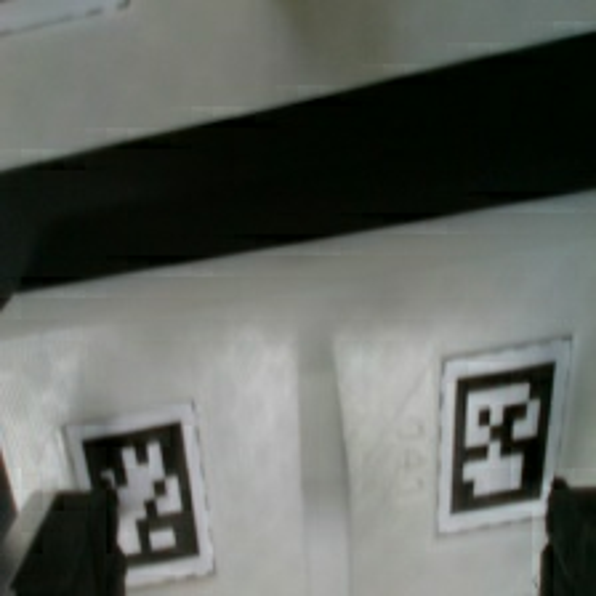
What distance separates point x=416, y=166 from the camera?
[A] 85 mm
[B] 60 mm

A

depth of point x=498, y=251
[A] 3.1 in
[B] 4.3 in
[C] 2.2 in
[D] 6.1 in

A

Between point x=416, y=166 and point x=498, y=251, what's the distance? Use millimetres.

18 mm

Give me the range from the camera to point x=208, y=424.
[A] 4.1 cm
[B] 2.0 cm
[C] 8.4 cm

C

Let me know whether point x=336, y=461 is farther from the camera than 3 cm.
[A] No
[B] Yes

B

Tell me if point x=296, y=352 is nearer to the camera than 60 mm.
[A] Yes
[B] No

B

